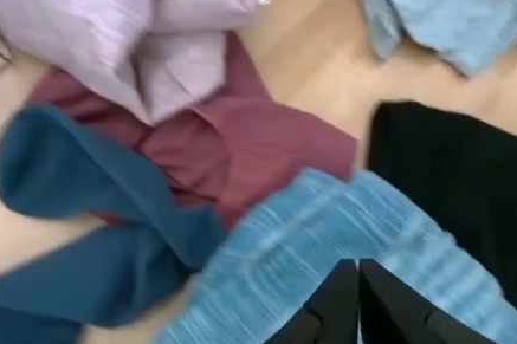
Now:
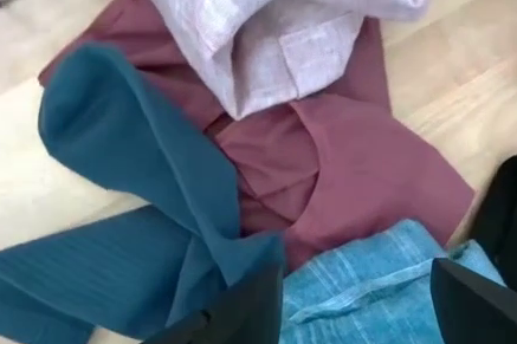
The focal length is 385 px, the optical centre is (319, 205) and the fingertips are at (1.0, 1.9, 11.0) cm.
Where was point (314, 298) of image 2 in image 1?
[251, 244]
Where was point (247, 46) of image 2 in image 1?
[145, 75]
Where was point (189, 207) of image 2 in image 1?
[135, 202]
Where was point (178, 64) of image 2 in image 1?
[102, 112]
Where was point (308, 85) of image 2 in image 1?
[197, 90]
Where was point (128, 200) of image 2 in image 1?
[83, 229]
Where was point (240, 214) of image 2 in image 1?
[176, 203]
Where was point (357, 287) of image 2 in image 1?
[283, 224]
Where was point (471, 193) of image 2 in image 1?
[356, 141]
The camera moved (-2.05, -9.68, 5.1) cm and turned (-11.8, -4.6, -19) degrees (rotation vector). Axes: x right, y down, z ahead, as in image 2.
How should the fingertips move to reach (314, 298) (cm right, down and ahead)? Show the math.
Match in image 1: (251, 244)
Lens distortion: small
With the camera's turn undone = (251, 244) rotated by (11.8, 4.6, 19) degrees = (286, 147)
Parallax in y = 147 - 298 = -151 px
Pixels from centre = 147 - 205 = -58 px
Depth = (focal length * move down - pixels from centre * move ahead) / parallax = (385 * (-9.68) - (-58) * 5.1) / (-151) = (-3726.8 - (-295.8)) / (-151) = -3431 / (-151) = 22.7 cm
Right of the camera = (x - centre x) * depth / focal length = (314 - 319) * 22.7 / 385 = -0.3 cm
Down from the camera = (y - centre y) * depth / focal length = (298 - 205) * 22.7 / 385 = 5.5 cm
From the fingertips = (right, down, depth) - fingertips = (-0.3, 5.5, 22.7) - (1.0, 1.9, 11.0) = (-1.3, 3.6, 11.7) cm
Between the fingers? no
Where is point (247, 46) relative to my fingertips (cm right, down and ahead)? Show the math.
Match in image 1: (145, 75)
Lens distortion: small
With the camera's turn undone = (145, 75) rotated by (11.8, 4.6, 19) degrees = (232, -66)
Parallax in y = -66 - 46 = -112 px
Pixels from centre = -66 - 205 = -271 px
Depth = (focal length * move down - pixels from centre * move ahead) / parallax = (385 * (-9.68) - (-271) * 5.1) / (-112) = (-3726.8 - (-1382.1)) / (-112) = -2344.7 / (-112) = 20.9 cm
Right of the camera = (x - centre x) * depth / focal length = (247 - 319) * 20.9 / 385 = -3.9 cm
Down from the camera = (y - centre y) * depth / focal length = (46 - 205) * 20.9 / 385 = -8.6 cm
From the fingertips = (right, down, depth) - fingertips = (-3.9, -8.6, 20.9) - (1.0, 1.9, 11.0) = (-4.9, -10.5, 9.9) cm
Between the fingers? no
